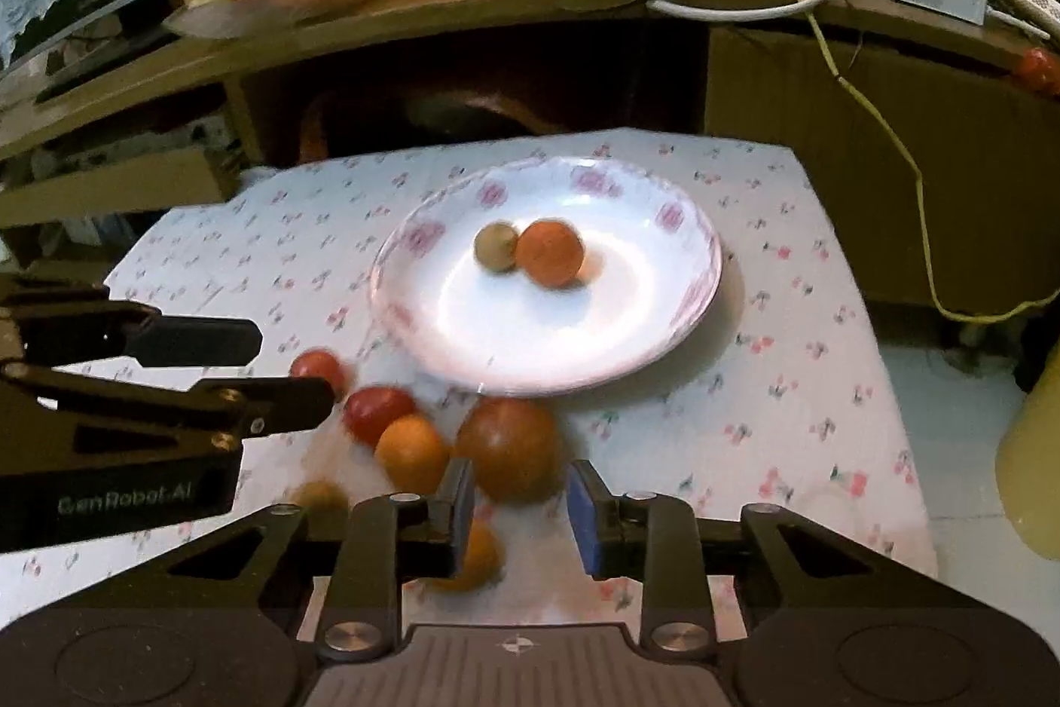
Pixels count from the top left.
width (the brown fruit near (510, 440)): 4cm
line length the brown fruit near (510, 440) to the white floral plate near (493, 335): 9cm
